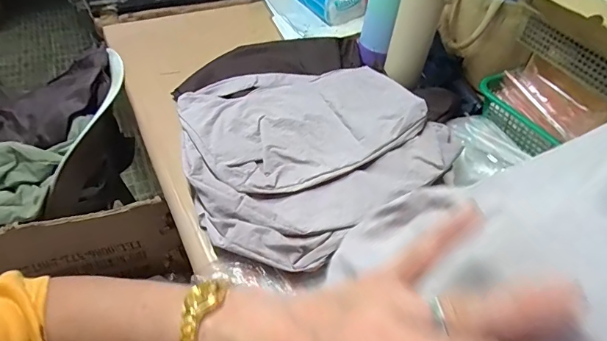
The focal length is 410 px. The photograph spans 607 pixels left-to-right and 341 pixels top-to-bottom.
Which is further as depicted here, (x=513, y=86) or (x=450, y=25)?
(x=450, y=25)

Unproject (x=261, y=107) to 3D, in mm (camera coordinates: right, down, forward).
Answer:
(-72, -107, 699)

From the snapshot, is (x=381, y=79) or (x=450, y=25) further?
(x=450, y=25)

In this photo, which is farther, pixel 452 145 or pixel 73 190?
pixel 73 190

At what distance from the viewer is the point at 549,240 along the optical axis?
19.1 cm

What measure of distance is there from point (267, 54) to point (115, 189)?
531mm

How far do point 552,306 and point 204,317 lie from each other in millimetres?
171

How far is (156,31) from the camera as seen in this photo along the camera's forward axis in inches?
41.62

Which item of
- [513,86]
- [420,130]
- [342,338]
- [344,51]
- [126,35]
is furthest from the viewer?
[126,35]

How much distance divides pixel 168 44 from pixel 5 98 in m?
0.40

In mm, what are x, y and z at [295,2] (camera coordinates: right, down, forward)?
(-23, -464, 1139)

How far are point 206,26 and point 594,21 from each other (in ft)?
2.99

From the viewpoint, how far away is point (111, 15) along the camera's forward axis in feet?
3.73

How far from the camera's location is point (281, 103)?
0.71m

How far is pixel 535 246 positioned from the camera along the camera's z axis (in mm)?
192

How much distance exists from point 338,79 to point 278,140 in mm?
202

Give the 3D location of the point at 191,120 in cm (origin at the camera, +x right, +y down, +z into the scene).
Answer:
(-17.8, -7.9, 65.3)

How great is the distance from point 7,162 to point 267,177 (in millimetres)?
490

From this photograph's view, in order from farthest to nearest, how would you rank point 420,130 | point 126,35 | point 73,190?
point 126,35
point 73,190
point 420,130

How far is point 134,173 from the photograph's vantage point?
5.924ft

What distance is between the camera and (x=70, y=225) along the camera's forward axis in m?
0.74

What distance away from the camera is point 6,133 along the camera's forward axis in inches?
35.25

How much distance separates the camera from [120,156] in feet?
3.49
